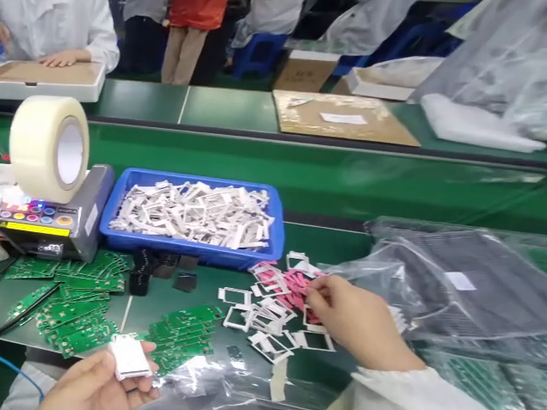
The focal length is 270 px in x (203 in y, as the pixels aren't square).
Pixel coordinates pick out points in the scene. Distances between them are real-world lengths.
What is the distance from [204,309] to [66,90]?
0.729 m

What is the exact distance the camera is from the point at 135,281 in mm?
326

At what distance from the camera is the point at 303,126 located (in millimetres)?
902

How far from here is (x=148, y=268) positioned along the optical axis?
13.54 inches

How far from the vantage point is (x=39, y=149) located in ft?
0.595

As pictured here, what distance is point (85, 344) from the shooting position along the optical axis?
0.245m

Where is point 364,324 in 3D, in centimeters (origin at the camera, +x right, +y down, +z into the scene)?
(8.8, 16.5, 35.0)

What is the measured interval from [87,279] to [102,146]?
69.2 cm

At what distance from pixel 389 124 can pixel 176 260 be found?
83.2 cm

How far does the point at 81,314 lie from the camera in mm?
262

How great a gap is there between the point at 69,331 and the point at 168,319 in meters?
0.132

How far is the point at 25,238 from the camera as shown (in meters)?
0.240

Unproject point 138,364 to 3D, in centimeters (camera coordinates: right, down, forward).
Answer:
(-8.7, 16.7, 17.8)

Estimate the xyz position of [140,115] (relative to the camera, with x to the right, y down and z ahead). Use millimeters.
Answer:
(-707, -736, 1603)

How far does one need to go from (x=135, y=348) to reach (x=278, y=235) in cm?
28.7

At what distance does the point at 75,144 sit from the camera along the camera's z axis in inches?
9.89

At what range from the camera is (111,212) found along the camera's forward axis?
1.161 ft
